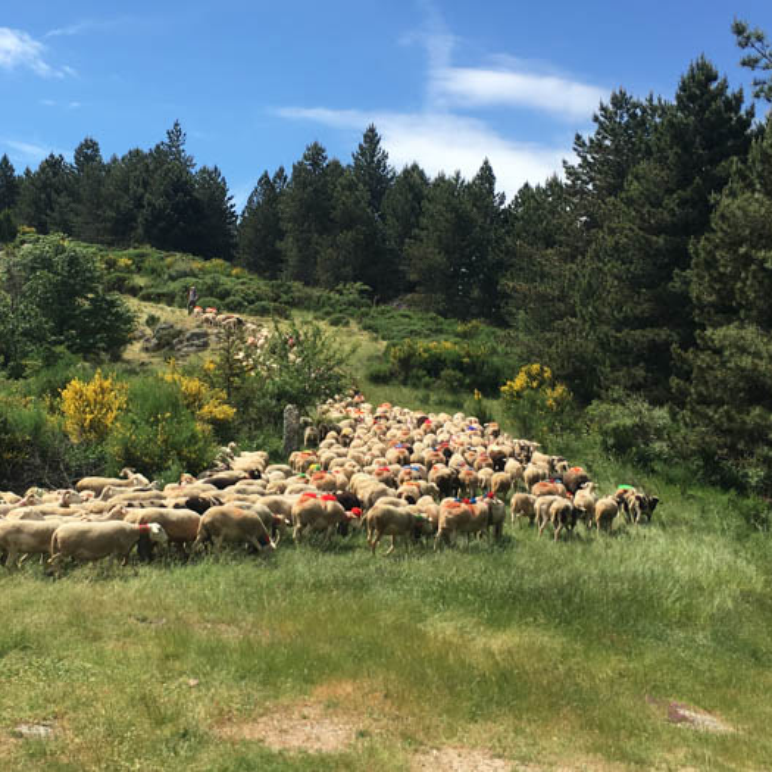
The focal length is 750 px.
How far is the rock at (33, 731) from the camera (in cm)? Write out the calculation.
Opposite edges: (14, 730), (53, 732)
Actual span ≈ 33.5 cm
Apparent span = sqrt((53 - 14)^2 + (732 - 730)^2) = 39 px
Distance from the camera = focal length * actual span / apparent span = 750 * 33.5 / 39 = 644.2 cm
